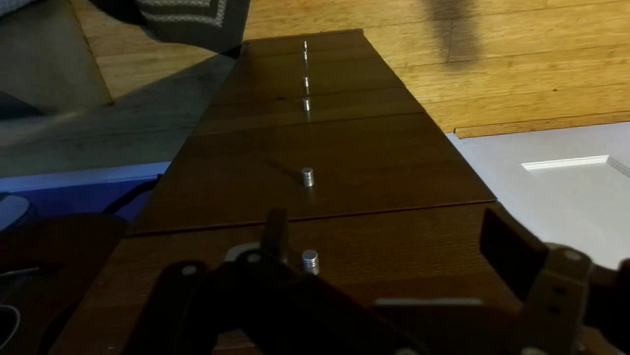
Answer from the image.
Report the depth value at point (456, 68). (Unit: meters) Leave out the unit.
1.249
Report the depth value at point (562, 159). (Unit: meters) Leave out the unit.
1.166
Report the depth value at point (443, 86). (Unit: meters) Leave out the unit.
1.281
